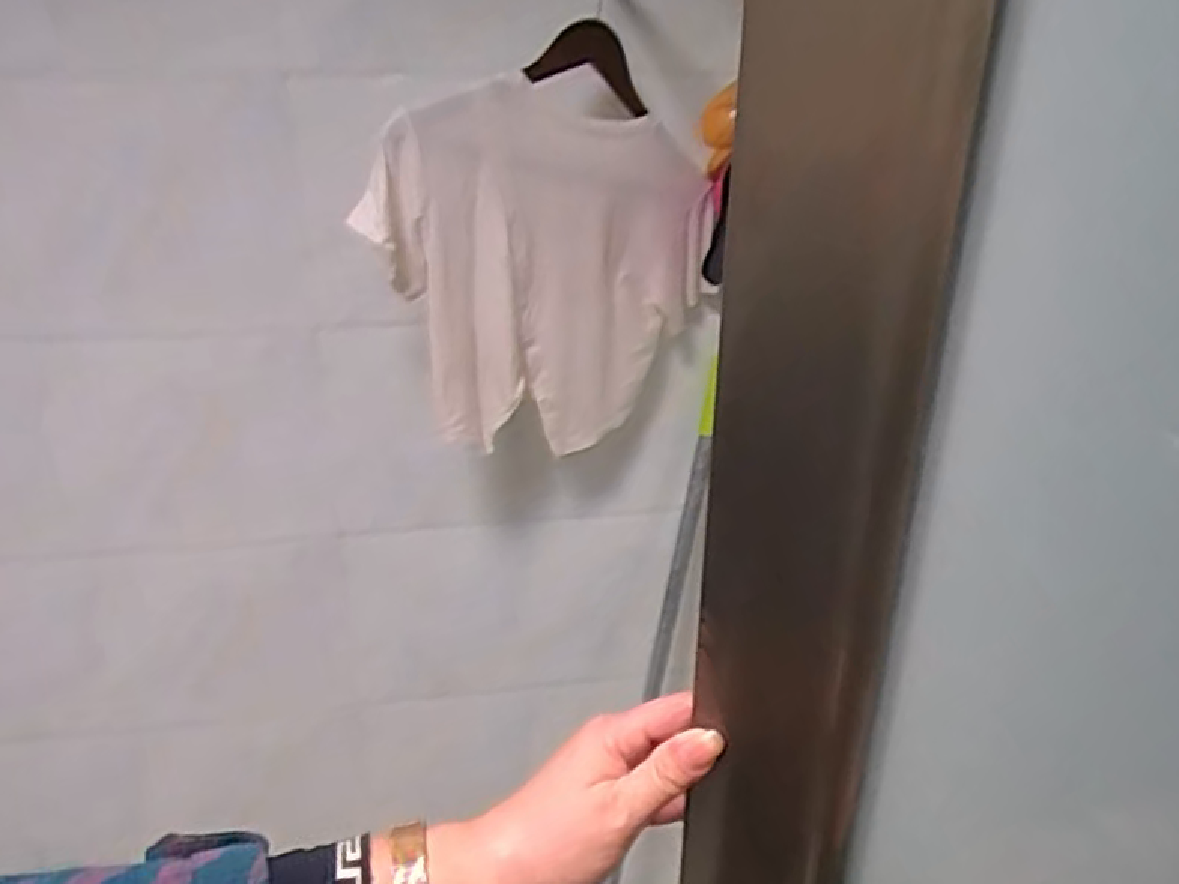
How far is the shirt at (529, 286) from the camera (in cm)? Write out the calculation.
Edges: (559, 75), (559, 457)
Real span ≈ 40.9 cm
Apparent span = 457 − 75 = 382 px
Focal length ≈ 870 px
Depth = focal length × real span / apparent span = 870 × 40.9 / 382 = 93.1 cm
